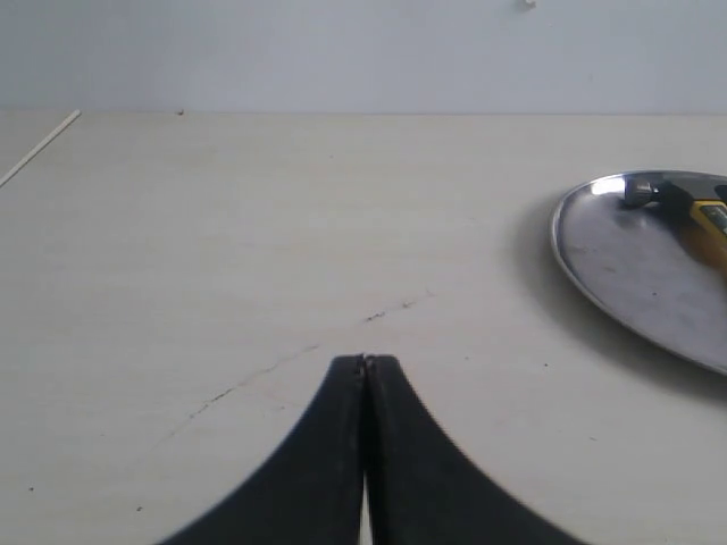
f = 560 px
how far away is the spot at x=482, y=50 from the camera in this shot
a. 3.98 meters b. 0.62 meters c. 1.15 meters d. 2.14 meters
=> b.
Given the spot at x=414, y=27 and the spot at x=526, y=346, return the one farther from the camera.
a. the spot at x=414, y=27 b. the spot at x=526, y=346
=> a.
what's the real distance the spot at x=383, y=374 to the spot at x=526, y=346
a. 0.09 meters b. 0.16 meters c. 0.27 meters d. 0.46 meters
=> c.
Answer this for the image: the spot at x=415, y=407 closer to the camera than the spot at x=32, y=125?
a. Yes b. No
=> a.
